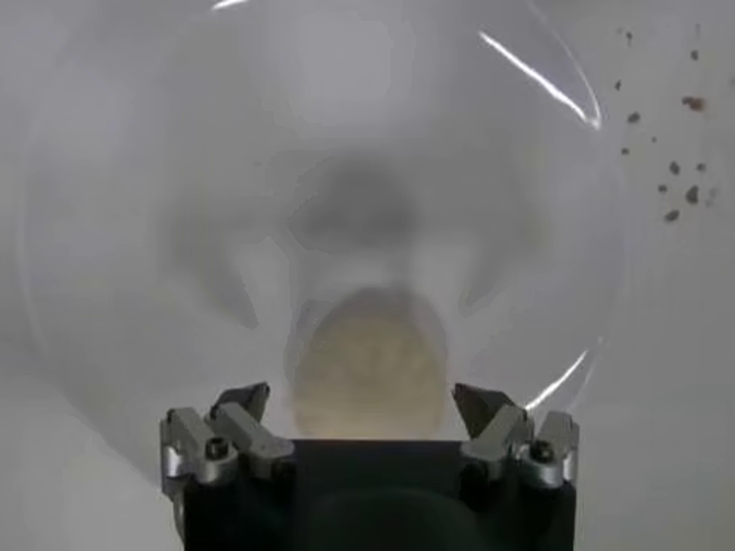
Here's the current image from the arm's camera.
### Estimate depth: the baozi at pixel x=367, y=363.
27.4 centimetres

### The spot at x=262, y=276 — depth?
26.7 centimetres

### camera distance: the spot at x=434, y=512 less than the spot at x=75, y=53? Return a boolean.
True

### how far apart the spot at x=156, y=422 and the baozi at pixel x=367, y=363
11.9 centimetres

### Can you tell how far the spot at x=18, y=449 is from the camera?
24.9 centimetres

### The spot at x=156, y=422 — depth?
25.7 centimetres

